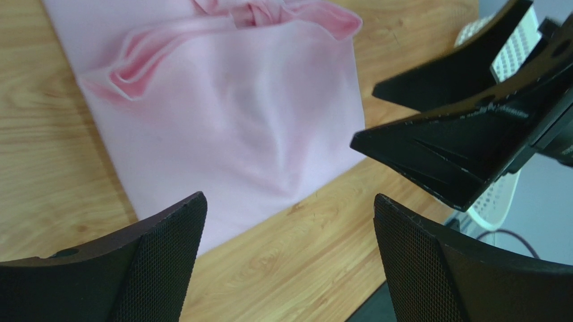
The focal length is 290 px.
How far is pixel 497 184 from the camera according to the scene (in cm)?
52.8

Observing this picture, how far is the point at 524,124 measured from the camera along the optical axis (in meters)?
0.142

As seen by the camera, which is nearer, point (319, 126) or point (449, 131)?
point (449, 131)

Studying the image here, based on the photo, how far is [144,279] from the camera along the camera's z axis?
0.285 ft

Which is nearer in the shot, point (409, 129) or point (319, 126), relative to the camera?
point (409, 129)

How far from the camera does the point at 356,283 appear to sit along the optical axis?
1.355 ft

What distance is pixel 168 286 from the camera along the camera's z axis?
10.4 centimetres

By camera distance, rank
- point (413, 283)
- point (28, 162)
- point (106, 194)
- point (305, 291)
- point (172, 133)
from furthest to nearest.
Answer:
point (305, 291) > point (172, 133) > point (106, 194) > point (28, 162) > point (413, 283)

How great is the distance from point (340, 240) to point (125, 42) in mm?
315

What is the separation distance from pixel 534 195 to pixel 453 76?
493 millimetres

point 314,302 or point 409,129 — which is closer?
point 409,129

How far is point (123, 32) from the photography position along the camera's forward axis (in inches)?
8.08

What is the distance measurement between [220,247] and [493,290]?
0.804 ft

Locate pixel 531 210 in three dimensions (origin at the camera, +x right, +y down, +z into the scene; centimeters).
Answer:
(48.0, 9.3, 57.2)

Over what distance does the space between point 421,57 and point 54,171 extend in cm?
47.2

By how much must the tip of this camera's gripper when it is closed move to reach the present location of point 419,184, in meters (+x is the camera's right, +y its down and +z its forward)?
(0.082, -0.006, 0.032)

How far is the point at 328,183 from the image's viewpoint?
1.164ft

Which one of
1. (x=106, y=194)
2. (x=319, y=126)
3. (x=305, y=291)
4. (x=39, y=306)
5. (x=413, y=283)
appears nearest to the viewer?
(x=39, y=306)

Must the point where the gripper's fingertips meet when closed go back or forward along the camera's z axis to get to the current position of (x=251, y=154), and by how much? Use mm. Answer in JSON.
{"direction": "forward", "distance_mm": 124}

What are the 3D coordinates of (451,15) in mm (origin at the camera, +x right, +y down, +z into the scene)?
(271, -250, 485)

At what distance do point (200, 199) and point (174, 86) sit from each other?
5.09 inches

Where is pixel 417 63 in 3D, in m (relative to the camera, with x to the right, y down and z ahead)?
(0.194, -0.153, 0.441)

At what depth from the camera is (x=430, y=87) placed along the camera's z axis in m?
0.247

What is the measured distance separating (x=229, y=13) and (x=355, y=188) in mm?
254

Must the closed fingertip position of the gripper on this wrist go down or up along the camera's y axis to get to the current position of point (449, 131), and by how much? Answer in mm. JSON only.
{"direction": "up", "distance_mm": 37}

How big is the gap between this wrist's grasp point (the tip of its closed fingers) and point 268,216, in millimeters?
153

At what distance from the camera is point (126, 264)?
0.253 feet
